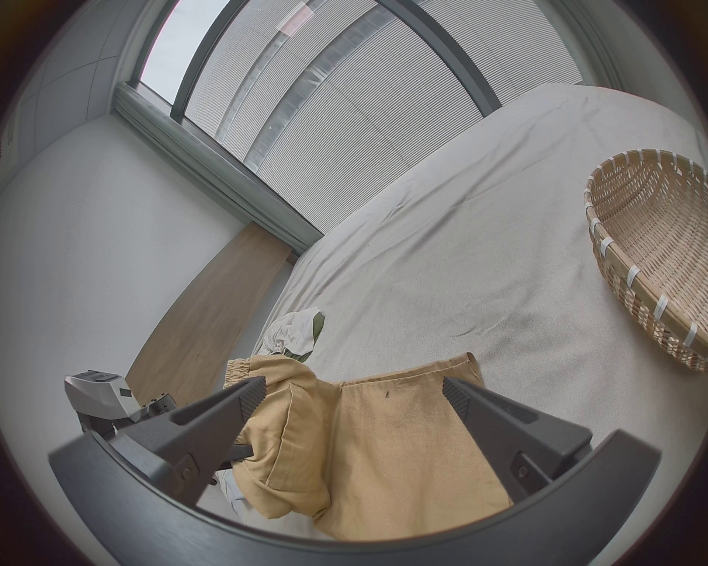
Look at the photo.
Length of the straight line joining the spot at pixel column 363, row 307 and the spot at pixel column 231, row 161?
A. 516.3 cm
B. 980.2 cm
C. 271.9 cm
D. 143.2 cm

D.

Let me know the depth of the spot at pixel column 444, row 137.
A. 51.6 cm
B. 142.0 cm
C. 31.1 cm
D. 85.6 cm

D.

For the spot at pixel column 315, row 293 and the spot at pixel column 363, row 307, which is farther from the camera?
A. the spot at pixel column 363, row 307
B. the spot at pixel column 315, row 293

B.

